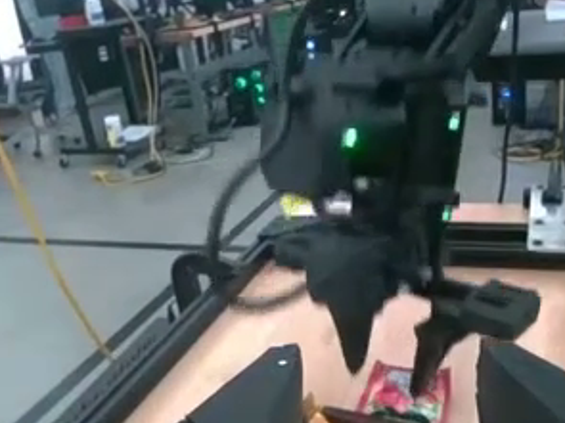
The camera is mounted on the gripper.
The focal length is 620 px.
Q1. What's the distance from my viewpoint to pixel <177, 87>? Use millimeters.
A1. Depth: 4655 mm.

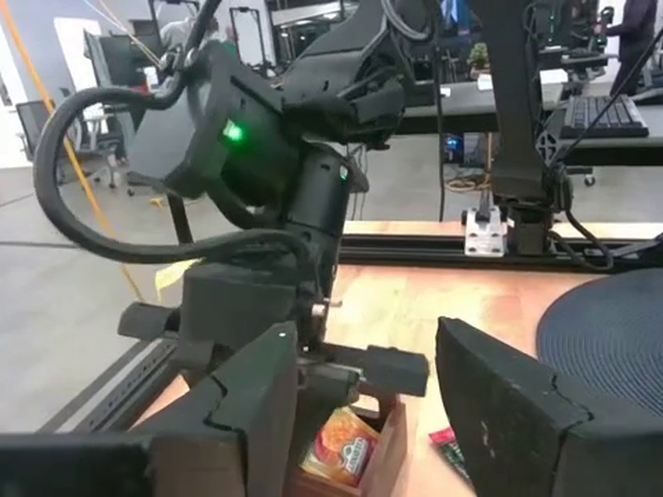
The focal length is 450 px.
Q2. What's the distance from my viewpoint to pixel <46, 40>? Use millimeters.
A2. Depth: 4748 mm.

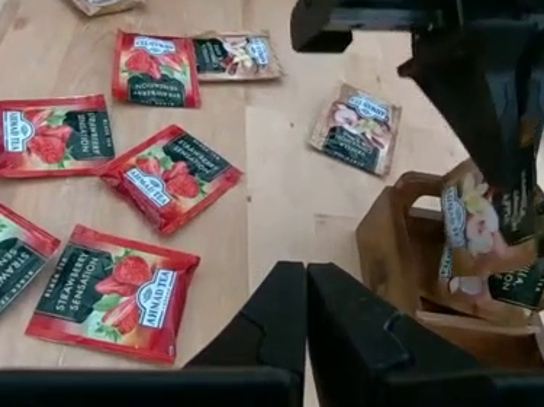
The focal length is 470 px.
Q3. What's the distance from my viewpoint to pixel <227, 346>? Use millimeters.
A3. Depth: 64 mm.

